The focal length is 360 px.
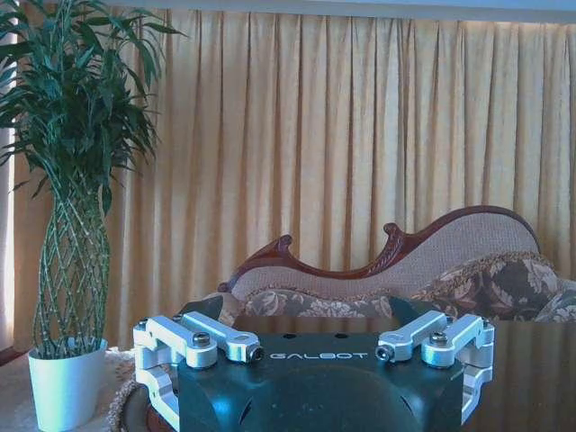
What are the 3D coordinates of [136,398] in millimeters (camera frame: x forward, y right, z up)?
(910, -400, -462)

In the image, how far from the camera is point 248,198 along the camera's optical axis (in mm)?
2360

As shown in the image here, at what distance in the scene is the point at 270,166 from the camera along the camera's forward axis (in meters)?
2.35

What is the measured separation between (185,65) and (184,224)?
1.05 metres

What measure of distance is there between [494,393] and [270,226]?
6.553 ft

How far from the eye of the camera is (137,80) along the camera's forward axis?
1.84 meters

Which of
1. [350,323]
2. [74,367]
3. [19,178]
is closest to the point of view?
[350,323]

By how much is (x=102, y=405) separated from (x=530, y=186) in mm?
2933

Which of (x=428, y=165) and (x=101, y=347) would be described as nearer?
(x=101, y=347)

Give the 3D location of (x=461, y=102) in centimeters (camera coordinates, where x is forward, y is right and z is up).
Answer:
(239.6, 116.7, 81.1)

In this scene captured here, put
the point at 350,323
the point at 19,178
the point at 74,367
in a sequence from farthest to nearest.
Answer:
1. the point at 19,178
2. the point at 74,367
3. the point at 350,323

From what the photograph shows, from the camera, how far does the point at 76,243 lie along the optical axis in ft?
5.20

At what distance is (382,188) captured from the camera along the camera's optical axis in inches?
91.66

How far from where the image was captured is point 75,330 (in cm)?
174.3

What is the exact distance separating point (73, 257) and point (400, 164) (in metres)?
1.97

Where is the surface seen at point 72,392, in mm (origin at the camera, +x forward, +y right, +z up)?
(1586, -989, -782)

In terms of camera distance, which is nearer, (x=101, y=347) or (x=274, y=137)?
(x=101, y=347)

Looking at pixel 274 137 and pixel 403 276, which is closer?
pixel 403 276

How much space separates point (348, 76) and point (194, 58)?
1.03 meters

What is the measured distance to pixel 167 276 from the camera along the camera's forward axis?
7.629ft

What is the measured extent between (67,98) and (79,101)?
5.2 centimetres

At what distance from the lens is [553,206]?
7.890 feet

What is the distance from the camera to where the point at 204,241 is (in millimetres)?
2363
